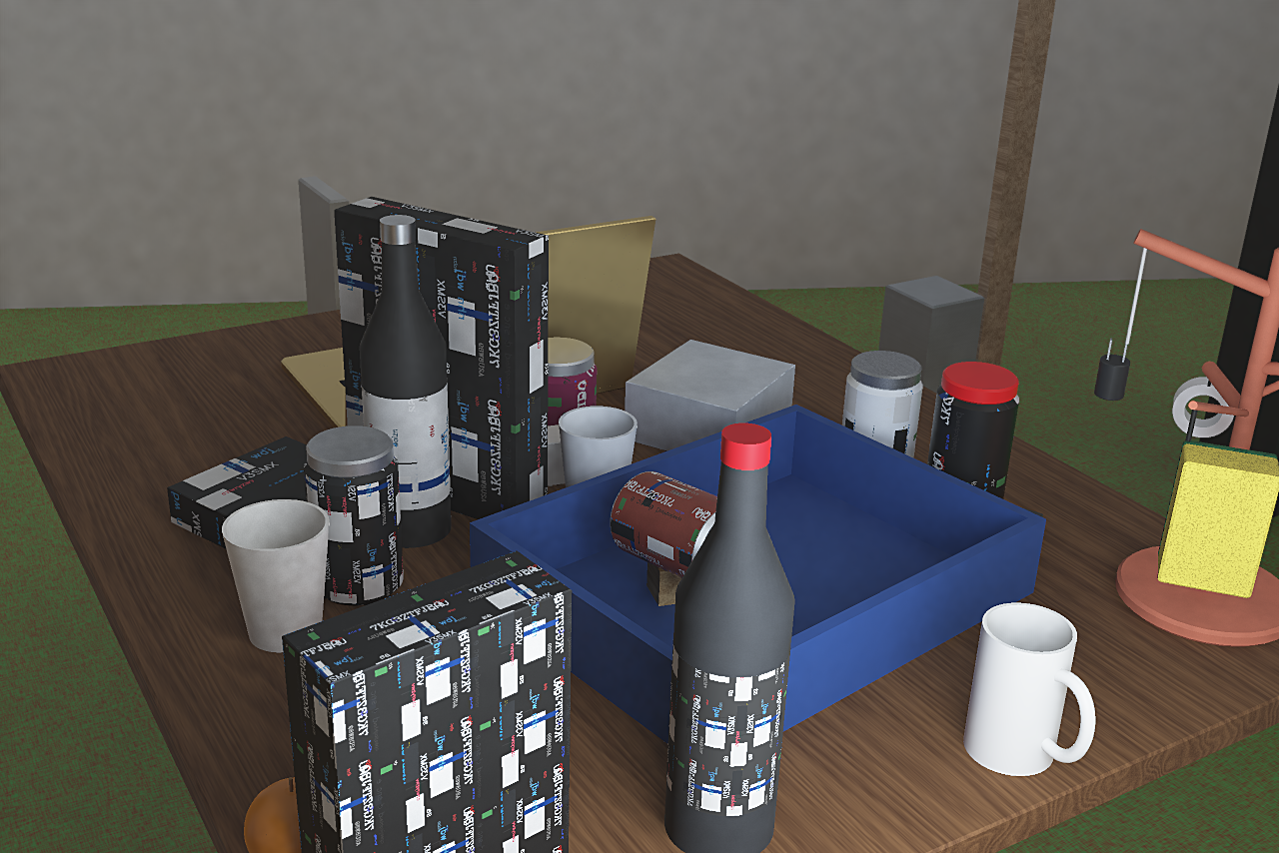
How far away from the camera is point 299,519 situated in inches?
46.57

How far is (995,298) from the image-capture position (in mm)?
3181

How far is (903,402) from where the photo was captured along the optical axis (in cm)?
140.6

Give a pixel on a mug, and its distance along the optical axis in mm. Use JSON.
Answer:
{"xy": [1024, 691], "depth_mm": 1019}

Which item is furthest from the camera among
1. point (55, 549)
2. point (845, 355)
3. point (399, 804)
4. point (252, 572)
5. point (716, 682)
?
point (55, 549)

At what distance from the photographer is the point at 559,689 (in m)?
0.895

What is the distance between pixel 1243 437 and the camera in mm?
1201

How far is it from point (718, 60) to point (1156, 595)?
2720 millimetres

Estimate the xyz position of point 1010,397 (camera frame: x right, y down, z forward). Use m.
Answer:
(0.342, -0.027, 1.321)

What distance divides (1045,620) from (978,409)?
0.990 feet

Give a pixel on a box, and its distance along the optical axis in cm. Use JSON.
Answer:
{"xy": [480, 334], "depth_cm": 128.3}

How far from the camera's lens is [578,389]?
145.3 cm

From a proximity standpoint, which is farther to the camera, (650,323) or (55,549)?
(55,549)

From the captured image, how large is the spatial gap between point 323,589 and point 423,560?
145 mm

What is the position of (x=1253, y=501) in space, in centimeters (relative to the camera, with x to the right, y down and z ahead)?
(43.6, 5.4, 101.8)

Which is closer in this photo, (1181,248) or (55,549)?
(1181,248)

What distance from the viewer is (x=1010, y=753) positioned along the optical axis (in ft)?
3.423

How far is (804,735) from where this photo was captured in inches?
42.75

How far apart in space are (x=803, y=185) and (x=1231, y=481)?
2.982 meters
